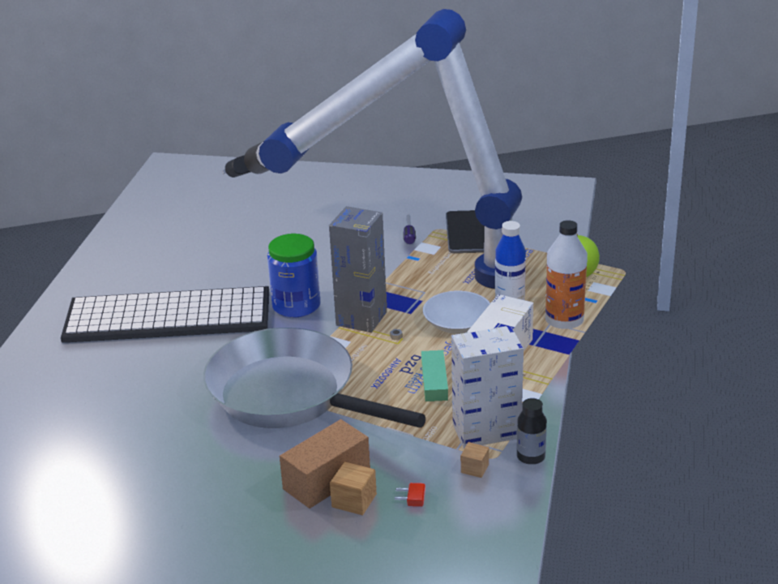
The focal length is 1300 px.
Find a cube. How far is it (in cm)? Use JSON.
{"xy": [474, 460], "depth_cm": 191.0}
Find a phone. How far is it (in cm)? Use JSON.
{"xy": [464, 232], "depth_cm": 252.2}
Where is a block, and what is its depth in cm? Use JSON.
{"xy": [434, 375], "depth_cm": 210.3}
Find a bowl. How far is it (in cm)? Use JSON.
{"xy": [455, 311], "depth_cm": 229.4}
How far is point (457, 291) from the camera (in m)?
2.300
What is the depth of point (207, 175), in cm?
278.6
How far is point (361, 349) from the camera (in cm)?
221.3
